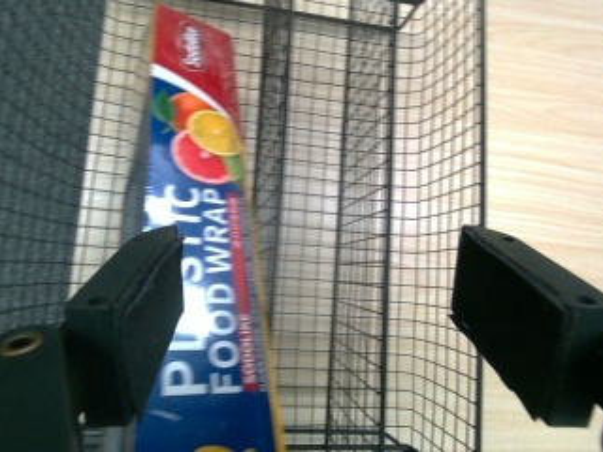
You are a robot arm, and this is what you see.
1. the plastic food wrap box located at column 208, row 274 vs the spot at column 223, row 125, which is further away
the spot at column 223, row 125
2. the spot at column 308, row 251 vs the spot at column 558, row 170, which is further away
the spot at column 558, row 170
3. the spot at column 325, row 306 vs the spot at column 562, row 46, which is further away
the spot at column 562, row 46
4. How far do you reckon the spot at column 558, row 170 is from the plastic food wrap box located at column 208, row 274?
382 millimetres
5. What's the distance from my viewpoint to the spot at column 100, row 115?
306 millimetres
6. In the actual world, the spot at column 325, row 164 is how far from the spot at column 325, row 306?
117 millimetres
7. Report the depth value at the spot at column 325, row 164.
345 millimetres
